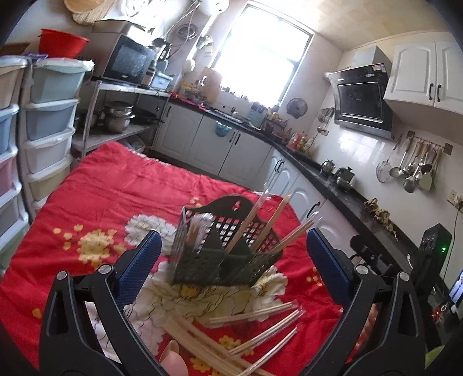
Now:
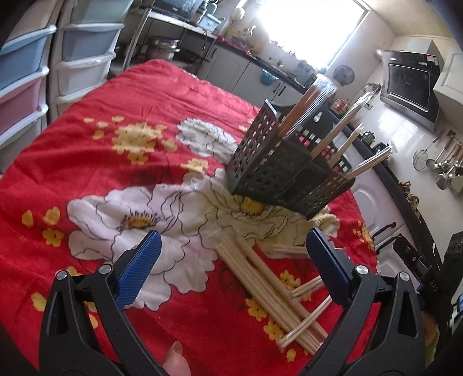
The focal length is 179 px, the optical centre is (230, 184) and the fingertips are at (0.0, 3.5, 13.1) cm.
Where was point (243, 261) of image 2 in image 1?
[185, 333]
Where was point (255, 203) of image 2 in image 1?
[191, 289]
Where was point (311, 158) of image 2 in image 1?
[226, 252]
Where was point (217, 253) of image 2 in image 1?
[164, 330]
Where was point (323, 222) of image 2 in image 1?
[266, 285]
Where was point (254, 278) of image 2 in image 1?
[195, 344]
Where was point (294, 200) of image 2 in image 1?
[229, 277]
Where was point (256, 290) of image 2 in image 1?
[198, 352]
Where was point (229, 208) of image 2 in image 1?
[171, 296]
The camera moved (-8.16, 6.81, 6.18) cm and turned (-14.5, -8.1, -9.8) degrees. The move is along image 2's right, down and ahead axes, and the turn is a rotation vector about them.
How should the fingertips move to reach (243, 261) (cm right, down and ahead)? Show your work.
Match in image 1: (185, 333)
Lens distortion: too large to triangulate
Estimated depth ≈ 18.0 cm
Right of the camera ≈ 1.4 cm
Down from the camera ≈ 8.2 cm
Offset = (right, down, depth) − fingertips = (1.4, 8.2, 18.0) − (0.0, 3.5, 13.1) = (1.4, 4.7, 4.9) cm
Between the fingers? no
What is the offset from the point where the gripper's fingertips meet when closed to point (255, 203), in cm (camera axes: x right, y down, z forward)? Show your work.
Match in image 1: (191, 289)
Lens distortion: too large to triangulate
Estimated depth ≈ 23.4 cm
Right of the camera = (x − centre x) × depth ÷ focal length = (255 − 230) × 23.4 ÷ 179 = 3.3 cm
Down from the camera = (y − centre y) × depth ÷ focal length = (203 − 184) × 23.4 ÷ 179 = 2.5 cm
Offset = (right, down, depth) − fingertips = (3.3, 2.5, 23.4) − (0.0, 3.5, 13.1) = (3.3, -1.0, 10.3) cm
Between the fingers? no
